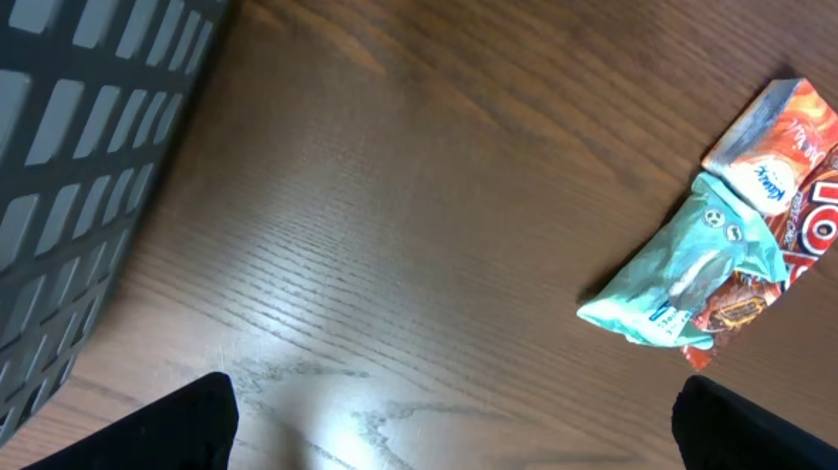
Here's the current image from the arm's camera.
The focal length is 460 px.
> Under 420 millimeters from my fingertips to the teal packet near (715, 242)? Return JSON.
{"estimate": true}
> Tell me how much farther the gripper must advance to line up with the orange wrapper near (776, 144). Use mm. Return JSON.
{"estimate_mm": 206}
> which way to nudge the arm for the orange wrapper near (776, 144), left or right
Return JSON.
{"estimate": "right"}
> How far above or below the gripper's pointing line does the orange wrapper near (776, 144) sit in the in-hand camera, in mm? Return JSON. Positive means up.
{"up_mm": 1}
